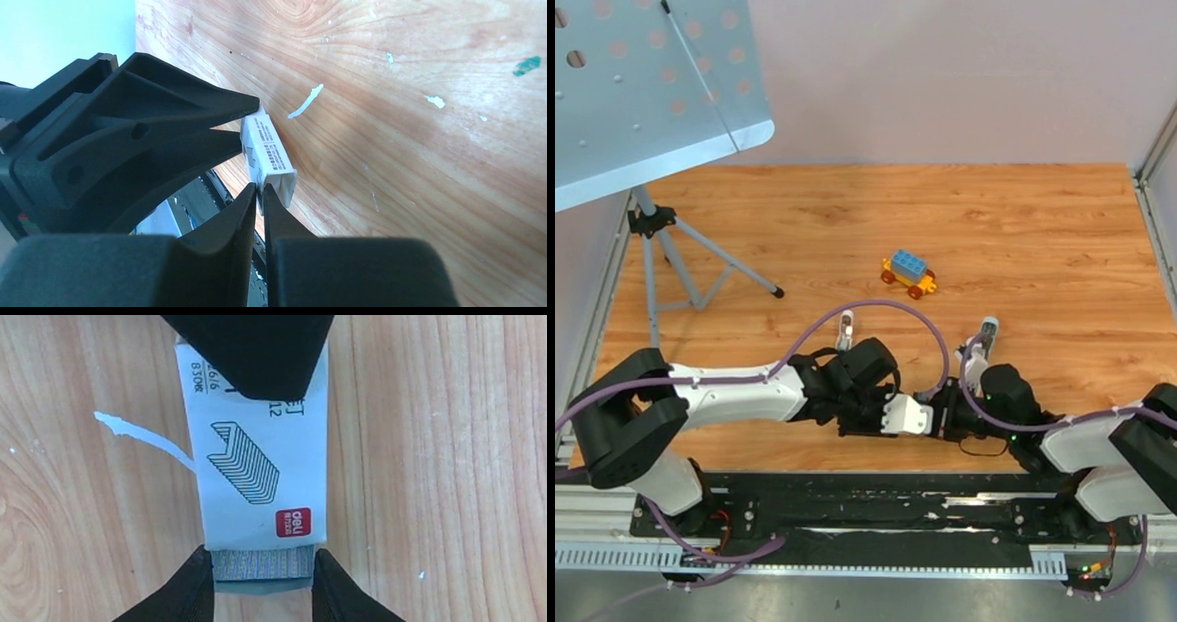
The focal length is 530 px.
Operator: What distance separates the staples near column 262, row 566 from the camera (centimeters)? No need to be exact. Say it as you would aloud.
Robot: fourteen centimetres
